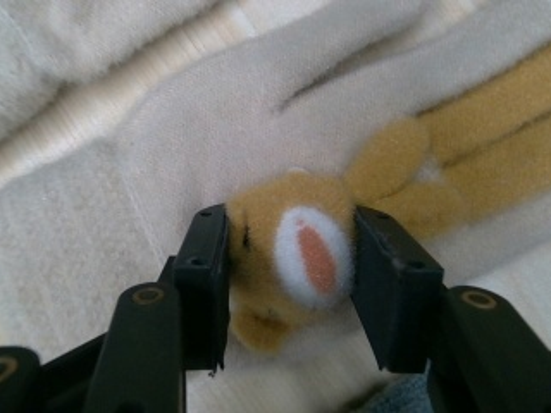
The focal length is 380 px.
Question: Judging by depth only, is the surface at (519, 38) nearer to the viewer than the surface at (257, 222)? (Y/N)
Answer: N

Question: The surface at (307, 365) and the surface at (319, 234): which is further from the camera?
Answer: the surface at (307, 365)

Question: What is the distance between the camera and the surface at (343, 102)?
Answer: 11.6 centimeters

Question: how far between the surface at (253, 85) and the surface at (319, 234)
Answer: 5.7 centimeters

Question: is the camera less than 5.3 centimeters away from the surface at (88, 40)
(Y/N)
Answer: N

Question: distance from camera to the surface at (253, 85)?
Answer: 11.7 centimeters

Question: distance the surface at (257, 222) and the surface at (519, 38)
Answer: 9.7 centimeters

